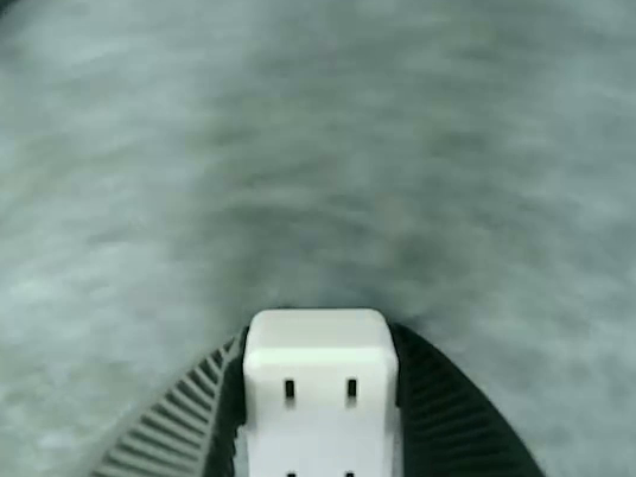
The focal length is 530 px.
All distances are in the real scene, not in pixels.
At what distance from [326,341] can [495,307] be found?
0.138 ft

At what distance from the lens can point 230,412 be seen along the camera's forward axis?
99 mm

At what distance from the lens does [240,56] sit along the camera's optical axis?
10.0 centimetres

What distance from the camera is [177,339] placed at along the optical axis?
12.1 centimetres

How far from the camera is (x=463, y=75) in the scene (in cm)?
10.2

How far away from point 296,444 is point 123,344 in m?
0.045

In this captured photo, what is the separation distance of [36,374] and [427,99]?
10.6cm

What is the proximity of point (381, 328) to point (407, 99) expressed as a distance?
0.045m

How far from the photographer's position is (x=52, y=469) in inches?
5.24

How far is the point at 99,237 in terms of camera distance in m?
0.111

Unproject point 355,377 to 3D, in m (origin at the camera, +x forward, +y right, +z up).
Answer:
(0.102, 0.007, -0.027)

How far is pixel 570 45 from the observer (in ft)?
0.330

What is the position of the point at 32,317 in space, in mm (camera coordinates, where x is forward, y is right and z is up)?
(118, -63, -17)

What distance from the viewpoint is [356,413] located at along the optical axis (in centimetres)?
10.4

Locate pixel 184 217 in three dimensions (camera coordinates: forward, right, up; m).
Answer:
(0.110, -0.027, 0.004)

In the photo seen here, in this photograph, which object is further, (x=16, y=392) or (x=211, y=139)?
(x=16, y=392)

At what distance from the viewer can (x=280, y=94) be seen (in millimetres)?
102

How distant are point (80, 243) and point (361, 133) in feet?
0.204

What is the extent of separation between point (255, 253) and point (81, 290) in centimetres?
3.9

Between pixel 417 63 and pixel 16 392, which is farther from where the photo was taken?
pixel 16 392
